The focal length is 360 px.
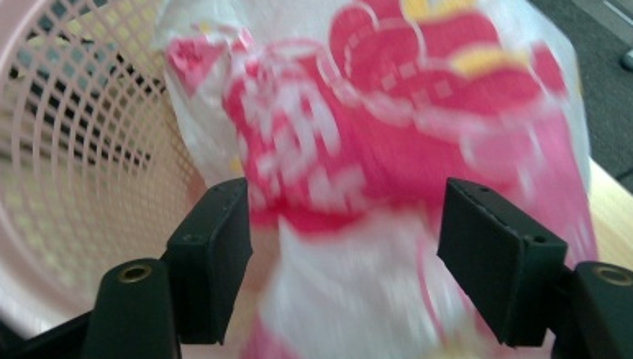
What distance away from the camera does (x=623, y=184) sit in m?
1.090

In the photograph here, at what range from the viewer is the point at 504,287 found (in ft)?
0.245

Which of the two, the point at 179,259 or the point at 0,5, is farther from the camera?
the point at 0,5

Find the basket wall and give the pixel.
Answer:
[58,135]

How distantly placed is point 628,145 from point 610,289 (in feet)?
4.729

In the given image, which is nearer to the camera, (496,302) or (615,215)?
(496,302)

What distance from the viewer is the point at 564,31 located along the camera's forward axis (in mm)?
1297

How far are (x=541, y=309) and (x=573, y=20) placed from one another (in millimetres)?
1655

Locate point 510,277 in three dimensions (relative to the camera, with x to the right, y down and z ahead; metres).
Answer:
(0.040, 0.020, 0.073)

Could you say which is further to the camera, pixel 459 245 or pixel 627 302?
pixel 459 245

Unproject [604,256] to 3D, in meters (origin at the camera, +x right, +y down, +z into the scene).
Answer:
(0.320, 0.086, 0.394)

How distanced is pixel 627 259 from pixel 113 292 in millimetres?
510

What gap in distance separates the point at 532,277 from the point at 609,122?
4.742 ft

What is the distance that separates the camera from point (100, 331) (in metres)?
0.053

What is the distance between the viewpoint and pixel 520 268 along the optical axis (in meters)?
0.071

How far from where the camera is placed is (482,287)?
0.273 ft

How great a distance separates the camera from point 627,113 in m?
1.181

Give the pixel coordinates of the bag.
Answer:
(394,135)

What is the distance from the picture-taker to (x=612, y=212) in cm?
41.3
